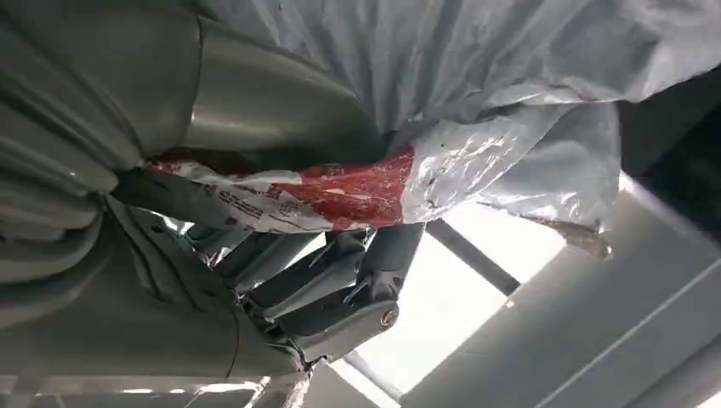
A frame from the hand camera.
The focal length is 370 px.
Input: Camera distance of the point at (633, 333)?
Output: 1.71 m
Input: How far is it from the point at (630, 167) over to the point at (682, 292)?
Output: 1.90 m
Input: Which sits in front relative to the camera, the point at (629, 244) or the point at (630, 167)?
Output: the point at (630, 167)
Input: So how far away from us is the point at (682, 292) in this picture?
Output: 1.63 m
